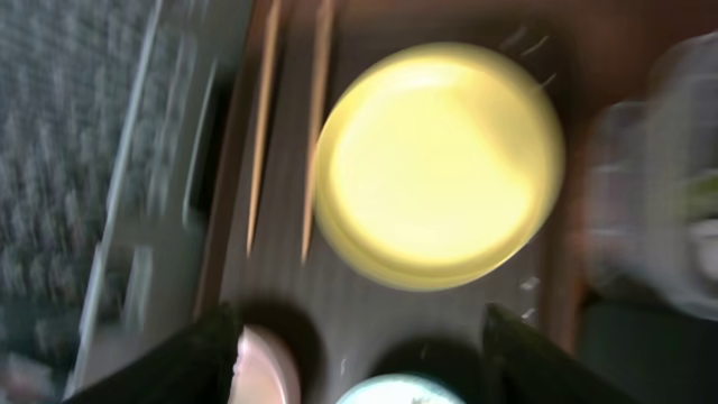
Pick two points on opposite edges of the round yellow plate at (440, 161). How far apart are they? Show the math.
Actual size ≈ 18.9 cm
Edges: (316, 166), (562, 166)
Size in the image = 562 - 316 = 246 px
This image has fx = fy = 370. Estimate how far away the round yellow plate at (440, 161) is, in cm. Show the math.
Depth = focal length * actual size / size in the image = 370 * 18.9 / 246 = 28.4 cm
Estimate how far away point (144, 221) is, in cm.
29.9
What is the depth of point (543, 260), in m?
0.262
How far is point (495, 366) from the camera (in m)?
0.084
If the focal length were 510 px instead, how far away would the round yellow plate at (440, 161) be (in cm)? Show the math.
Depth = focal length * actual size / size in the image = 510 * 18.9 / 246 = 39.2 cm
